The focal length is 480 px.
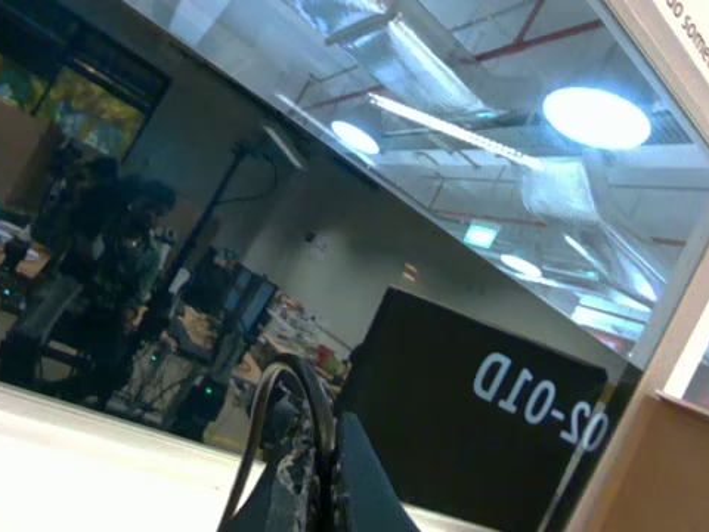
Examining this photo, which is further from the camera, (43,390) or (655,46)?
(655,46)

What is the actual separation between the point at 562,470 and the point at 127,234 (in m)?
0.96

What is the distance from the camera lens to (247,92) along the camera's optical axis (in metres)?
0.59

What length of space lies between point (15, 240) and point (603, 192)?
0.94 meters

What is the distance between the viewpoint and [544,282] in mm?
890

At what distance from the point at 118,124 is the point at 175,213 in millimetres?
116

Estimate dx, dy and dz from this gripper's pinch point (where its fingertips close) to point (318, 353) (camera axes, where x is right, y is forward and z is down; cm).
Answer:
(-4.8, 60.2, 9.4)

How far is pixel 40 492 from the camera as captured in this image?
508 millimetres

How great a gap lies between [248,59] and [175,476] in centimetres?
52.4

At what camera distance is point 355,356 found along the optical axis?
0.72 m

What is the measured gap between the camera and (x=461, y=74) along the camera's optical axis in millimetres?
727

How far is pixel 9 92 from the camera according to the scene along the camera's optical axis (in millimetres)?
477

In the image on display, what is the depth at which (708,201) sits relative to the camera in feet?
3.53

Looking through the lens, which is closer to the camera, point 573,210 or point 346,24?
point 346,24

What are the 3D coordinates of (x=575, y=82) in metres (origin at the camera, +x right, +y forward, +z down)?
(0.379, 0.836, -0.317)

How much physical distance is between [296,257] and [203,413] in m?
0.24

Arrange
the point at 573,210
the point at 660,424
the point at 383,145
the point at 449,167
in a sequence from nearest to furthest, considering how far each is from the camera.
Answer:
the point at 383,145 < the point at 449,167 < the point at 573,210 < the point at 660,424

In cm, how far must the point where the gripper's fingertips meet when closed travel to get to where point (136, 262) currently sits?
53.7

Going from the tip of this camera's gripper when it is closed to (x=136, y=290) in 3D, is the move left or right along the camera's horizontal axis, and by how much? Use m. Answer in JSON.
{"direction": "left", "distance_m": 0.260}

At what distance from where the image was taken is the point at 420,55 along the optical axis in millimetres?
688

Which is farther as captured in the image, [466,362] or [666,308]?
[666,308]

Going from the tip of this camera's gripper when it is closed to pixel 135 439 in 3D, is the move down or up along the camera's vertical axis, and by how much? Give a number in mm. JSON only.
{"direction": "down", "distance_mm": 178}

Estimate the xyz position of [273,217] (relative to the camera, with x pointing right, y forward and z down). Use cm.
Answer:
(-10.7, 63.2, -6.3)

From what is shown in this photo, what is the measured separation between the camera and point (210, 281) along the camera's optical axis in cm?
60.9

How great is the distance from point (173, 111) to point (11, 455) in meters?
0.42

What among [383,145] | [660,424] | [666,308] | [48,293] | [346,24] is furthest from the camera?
[666,308]

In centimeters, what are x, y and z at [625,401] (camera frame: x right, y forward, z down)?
(58.5, 105.3, 29.2)
